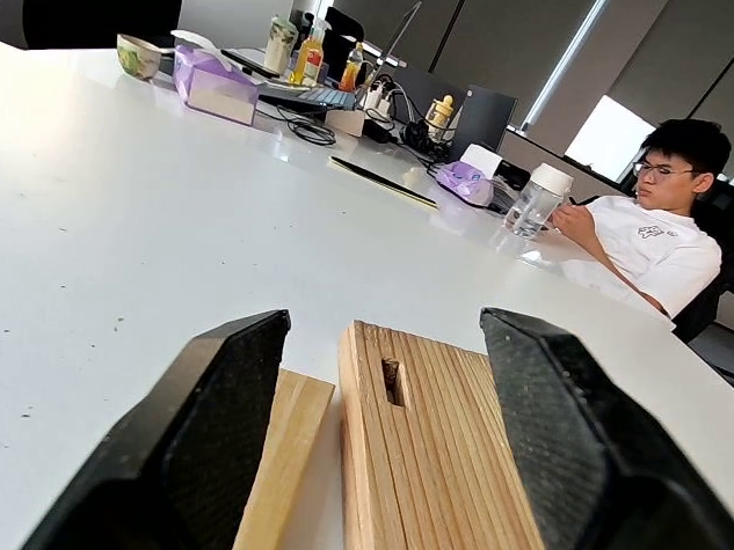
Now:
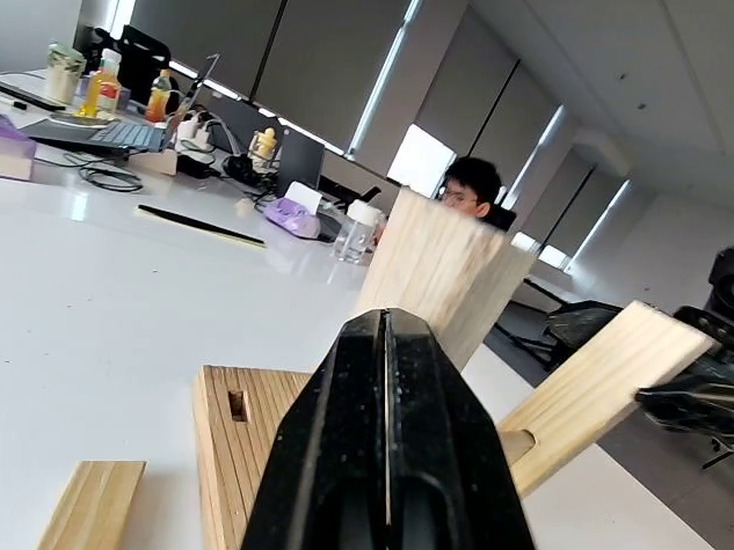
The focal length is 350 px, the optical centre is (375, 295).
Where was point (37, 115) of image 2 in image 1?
[258, 80]
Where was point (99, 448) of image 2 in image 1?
[290, 361]
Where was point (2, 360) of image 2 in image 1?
[218, 260]
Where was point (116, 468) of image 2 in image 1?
[308, 384]
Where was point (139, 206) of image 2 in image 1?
[332, 157]
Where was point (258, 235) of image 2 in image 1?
[430, 197]
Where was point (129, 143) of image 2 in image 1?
[328, 101]
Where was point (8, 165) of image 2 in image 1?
[236, 108]
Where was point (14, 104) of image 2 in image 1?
[241, 69]
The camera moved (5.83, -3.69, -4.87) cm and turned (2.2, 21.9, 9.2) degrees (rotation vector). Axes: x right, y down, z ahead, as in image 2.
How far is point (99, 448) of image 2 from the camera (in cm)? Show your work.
Same point in image 1: (290, 361)
Lens distortion: small
Without the rotation = (290, 361) rotated by (-2.2, -21.9, -9.2) degrees = (140, 416)
Parallax in x = 140 - 99 = 41 px
Pixels from centre = 140 - 375 = -235 px
Depth = (focal length × move right - pixels from centre × move ahead) / parallax = (350 × 5.83 - (-235) × (-4.87)) / 41 = (2040.5 - 1144.45) / 41 = 896.05 / 41 = 21.9 cm
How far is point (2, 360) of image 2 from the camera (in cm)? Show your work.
Same point in image 1: (218, 260)
Lens distortion: small
Without the rotation = (218, 260) rotated by (-2.2, -21.9, -9.2) degrees = (9, 311)
Parallax in y = 311 - 360 = -49 px
Pixels from centre = 311 - 295 = 16 px
Depth = (focal length × move down - pixels from centre × move ahead) / parallax = (350 × (-3.69) - 16 × (-4.87)) / (-49) = (-1291.5 - (-77.92)) / (-49) = -1213.58 / (-49) = 24.8 cm
